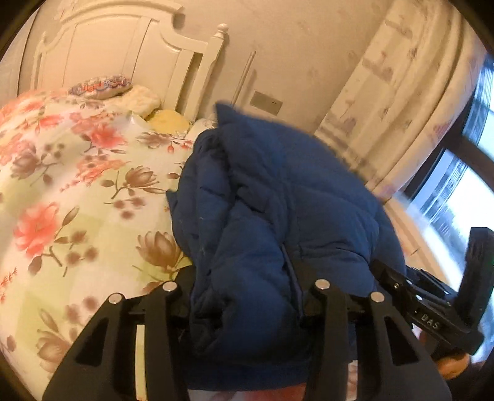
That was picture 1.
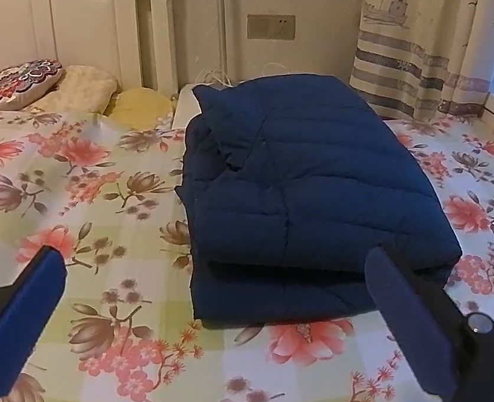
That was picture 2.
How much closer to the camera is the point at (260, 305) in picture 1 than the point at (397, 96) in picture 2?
93.1 cm
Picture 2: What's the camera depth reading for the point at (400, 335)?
9.3 cm
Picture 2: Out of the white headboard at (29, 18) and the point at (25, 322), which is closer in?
The point at (25, 322)
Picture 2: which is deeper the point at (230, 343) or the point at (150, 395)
The point at (230, 343)
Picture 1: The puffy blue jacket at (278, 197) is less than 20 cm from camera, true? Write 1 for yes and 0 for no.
1
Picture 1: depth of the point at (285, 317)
8.0 cm
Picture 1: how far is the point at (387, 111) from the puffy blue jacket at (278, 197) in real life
80.4 cm
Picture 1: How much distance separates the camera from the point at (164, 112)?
84.3 cm
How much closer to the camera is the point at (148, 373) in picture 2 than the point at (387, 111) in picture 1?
29.3 cm
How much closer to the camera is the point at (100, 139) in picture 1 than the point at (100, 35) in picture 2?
85.1 cm
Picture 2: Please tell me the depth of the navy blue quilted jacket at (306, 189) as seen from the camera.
30.5 cm
